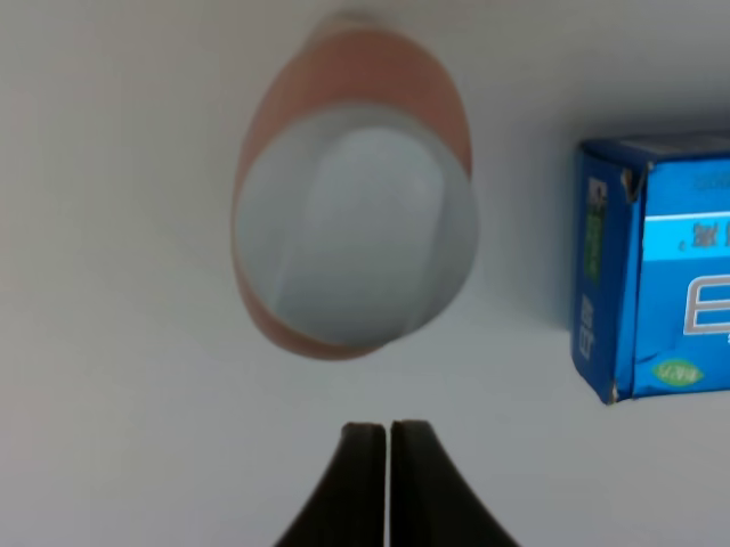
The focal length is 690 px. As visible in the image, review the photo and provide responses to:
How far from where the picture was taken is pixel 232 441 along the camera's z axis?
0.727 feet

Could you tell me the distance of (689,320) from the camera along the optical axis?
0.168 m

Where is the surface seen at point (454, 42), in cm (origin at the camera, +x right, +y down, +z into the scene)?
(2.3, -6.0, 18.4)

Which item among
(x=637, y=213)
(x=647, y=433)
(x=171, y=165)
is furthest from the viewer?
(x=647, y=433)

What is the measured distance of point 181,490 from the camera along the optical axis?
227 millimetres

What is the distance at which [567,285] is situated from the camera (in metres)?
0.209

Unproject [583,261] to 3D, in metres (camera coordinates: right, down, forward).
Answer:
(0.061, -0.003, 0.195)

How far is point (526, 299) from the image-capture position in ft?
0.689

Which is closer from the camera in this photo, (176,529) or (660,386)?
(660,386)

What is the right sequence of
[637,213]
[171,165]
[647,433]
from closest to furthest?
1. [637,213]
2. [171,165]
3. [647,433]

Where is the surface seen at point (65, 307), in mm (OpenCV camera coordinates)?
(-87, 11, 203)

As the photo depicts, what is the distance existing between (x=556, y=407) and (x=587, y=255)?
5.8 centimetres

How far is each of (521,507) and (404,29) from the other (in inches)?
6.26

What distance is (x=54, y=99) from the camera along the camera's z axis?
183 millimetres

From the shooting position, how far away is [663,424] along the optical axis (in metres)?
0.227

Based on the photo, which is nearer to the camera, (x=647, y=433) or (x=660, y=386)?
(x=660, y=386)

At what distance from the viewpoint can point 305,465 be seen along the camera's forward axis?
0.226 m

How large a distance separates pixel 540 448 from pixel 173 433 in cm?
11.8

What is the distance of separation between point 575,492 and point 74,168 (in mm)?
187

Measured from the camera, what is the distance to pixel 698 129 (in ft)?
0.639

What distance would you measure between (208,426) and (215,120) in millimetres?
96

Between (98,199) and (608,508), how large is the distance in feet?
0.628
